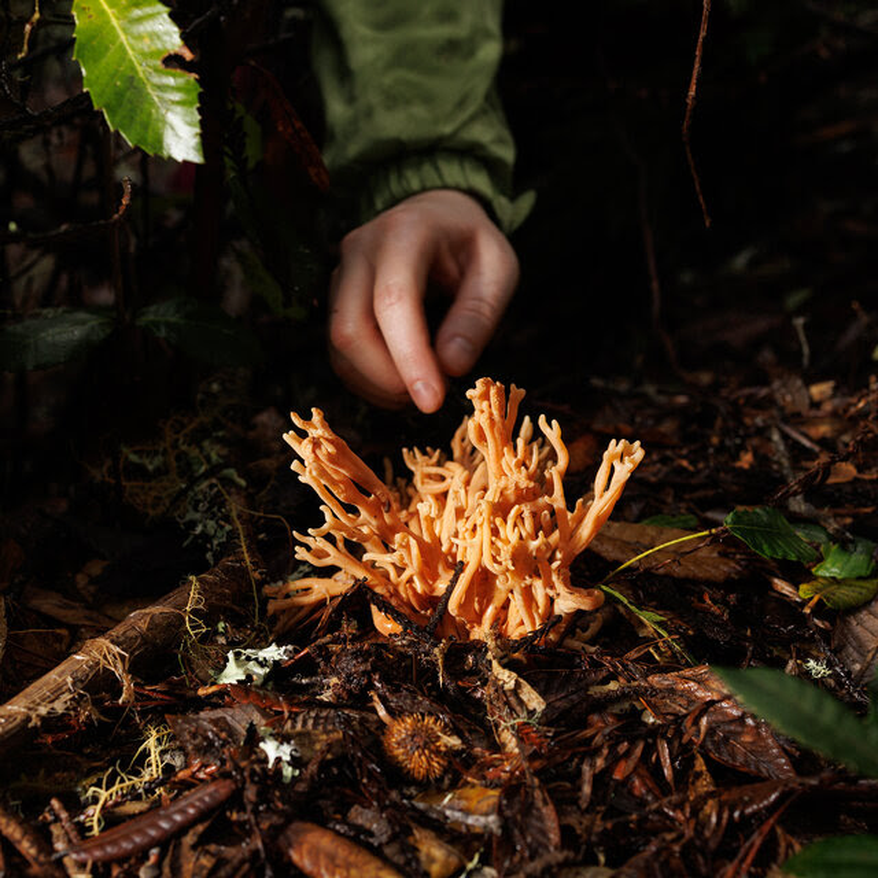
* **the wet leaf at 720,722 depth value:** 311 mm
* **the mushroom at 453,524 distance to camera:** 357 mm
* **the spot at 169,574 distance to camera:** 380 mm
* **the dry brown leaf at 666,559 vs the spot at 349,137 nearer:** the dry brown leaf at 666,559
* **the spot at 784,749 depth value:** 303 mm
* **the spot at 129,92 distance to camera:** 303 mm
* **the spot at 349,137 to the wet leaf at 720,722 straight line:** 348 mm
